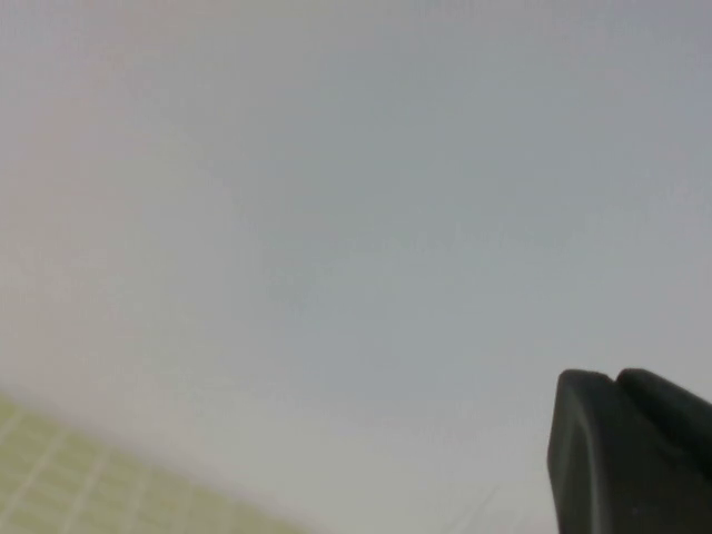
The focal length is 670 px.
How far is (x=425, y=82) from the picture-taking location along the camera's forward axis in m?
0.494

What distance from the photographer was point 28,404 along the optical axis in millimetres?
698

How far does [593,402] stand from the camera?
0.100m

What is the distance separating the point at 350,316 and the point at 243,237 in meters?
0.130

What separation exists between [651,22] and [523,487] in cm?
51.5

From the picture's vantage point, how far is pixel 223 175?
0.550 metres

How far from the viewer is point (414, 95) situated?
19.69 inches

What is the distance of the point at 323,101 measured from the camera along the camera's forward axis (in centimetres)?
50.7

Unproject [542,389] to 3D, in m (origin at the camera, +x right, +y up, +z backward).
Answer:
(0.196, -0.116, -0.686)

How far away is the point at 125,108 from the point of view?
52.2 cm

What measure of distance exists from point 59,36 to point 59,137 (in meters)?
0.079

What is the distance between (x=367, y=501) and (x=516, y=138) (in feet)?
1.475

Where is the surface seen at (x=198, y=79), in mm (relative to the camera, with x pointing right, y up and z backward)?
(-112, 147, -507)

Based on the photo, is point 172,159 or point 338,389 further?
point 338,389

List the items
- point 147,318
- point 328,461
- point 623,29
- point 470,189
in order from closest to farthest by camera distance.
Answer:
1. point 623,29
2. point 470,189
3. point 147,318
4. point 328,461

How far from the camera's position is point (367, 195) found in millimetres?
551

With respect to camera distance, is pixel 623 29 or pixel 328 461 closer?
pixel 623 29

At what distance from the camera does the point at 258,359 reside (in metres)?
0.674

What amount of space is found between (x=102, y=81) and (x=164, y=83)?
1.79 inches

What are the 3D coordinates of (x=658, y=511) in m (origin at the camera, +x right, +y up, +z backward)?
(0.033, -0.025, -0.072)

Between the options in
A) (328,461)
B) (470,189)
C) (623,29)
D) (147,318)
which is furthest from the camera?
(328,461)

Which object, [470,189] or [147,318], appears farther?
[147,318]

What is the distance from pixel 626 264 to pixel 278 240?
302mm
